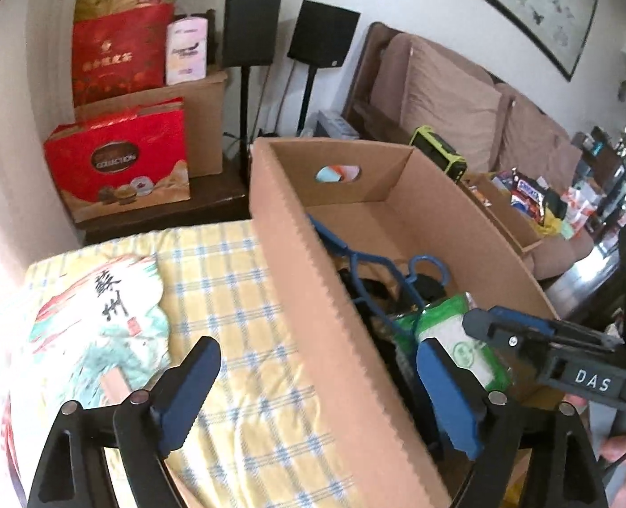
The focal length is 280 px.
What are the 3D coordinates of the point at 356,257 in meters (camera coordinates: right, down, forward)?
(0.050, 0.003, 0.317)

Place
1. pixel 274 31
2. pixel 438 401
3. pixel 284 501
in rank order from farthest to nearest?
1. pixel 274 31
2. pixel 284 501
3. pixel 438 401

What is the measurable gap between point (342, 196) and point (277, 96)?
2.435ft

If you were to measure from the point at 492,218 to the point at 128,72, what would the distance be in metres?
1.040

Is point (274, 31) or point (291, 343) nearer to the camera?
point (291, 343)

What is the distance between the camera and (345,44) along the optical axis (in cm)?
70.6

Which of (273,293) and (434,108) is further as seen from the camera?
(434,108)

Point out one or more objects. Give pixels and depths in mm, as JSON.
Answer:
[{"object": "sofa", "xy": [454, 98], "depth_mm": 784}, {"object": "cardboard box", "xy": [320, 299], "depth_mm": 184}, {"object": "checked cloth", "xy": [239, 344], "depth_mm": 251}]

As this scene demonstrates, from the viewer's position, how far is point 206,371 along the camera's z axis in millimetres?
92

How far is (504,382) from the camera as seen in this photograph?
244 mm

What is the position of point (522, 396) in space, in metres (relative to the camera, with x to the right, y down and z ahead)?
(0.255, 0.171, 0.231)

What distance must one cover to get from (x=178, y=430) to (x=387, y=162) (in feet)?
1.312

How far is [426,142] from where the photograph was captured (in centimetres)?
57.9

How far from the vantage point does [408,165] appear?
0.391 m

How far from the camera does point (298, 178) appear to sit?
35.0cm

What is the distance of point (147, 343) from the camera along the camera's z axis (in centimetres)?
21.8

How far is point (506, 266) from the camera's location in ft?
0.867

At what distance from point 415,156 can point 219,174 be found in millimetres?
526
